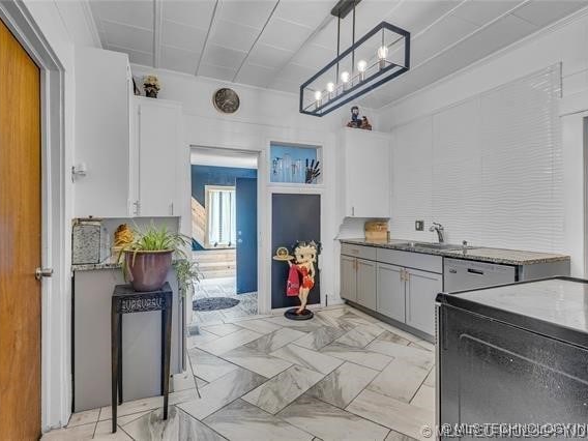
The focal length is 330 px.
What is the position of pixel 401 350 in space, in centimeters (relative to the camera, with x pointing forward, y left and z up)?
(304, -101, -122)

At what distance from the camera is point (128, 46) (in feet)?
10.2

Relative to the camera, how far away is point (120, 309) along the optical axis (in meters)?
1.98

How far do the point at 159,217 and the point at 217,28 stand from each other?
194cm

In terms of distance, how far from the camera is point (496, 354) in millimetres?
1050

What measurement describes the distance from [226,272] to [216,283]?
2.70ft

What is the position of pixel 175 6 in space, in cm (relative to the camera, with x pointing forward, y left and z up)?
(253, 91, 164)

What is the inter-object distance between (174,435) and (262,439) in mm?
510

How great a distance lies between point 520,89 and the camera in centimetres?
303

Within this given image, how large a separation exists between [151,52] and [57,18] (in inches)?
54.4

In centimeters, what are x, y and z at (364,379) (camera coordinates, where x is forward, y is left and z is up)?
(251, -55, -123)

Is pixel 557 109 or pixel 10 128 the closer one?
pixel 10 128

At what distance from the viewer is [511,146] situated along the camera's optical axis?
3104 mm

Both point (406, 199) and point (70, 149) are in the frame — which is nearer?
point (70, 149)

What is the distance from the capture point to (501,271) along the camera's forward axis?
257 centimetres

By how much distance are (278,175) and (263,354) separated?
2.24 m

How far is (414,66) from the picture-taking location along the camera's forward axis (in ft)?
11.5

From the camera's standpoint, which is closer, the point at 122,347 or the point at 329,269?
the point at 122,347

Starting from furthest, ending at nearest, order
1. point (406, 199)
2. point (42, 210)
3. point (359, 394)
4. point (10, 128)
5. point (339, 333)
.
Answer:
point (406, 199), point (339, 333), point (359, 394), point (42, 210), point (10, 128)

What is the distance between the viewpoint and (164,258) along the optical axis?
2070 mm

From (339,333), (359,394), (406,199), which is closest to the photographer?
(359,394)

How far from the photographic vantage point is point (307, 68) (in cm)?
357

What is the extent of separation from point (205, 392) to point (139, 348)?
564 millimetres
